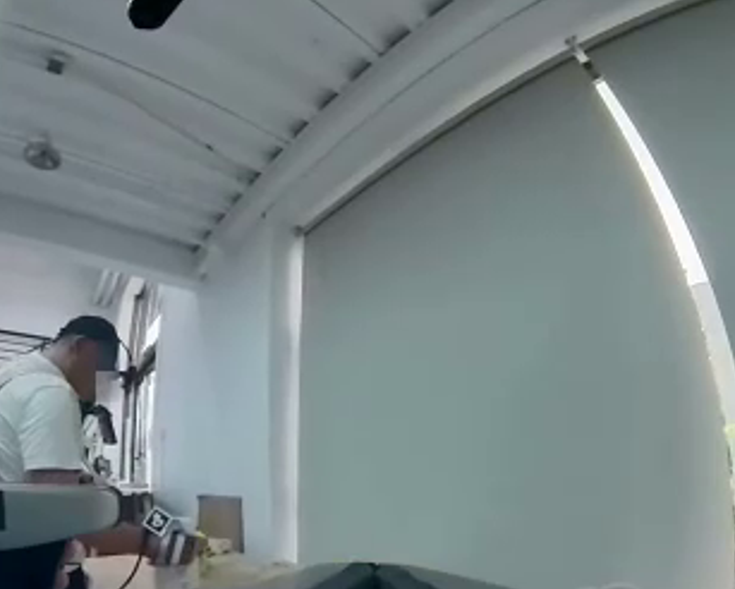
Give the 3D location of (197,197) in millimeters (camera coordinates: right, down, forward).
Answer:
(-1187, -721, 2499)

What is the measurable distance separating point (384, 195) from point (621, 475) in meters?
1.574

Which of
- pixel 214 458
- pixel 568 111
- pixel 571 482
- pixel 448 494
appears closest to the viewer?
pixel 571 482

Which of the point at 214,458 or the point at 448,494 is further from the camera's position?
the point at 214,458

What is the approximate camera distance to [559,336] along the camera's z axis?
1.069 m

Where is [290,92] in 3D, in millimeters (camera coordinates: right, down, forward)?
(-395, -1078, 1874)

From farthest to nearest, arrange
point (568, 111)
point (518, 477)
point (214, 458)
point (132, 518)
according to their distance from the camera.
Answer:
point (132, 518), point (214, 458), point (568, 111), point (518, 477)

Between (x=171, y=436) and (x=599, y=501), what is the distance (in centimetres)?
326.1

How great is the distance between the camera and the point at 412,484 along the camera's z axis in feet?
4.111

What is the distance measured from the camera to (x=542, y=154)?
1.299 m

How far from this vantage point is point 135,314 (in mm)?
6923

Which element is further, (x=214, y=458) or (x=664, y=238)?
(x=214, y=458)

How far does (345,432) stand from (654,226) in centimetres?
144.8

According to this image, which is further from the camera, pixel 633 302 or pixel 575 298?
pixel 575 298

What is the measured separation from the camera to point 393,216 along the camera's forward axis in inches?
69.57

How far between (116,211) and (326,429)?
7.632 ft

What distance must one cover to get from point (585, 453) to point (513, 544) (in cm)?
38.3

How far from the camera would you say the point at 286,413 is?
5.872ft

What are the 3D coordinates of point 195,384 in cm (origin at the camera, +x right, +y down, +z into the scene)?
(-135.9, 65.4, 262.4)

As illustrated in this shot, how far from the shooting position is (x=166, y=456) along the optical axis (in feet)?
9.448

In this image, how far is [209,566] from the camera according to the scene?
1.124 metres

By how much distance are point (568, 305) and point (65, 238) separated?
10.667 ft

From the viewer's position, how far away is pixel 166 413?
3.090m
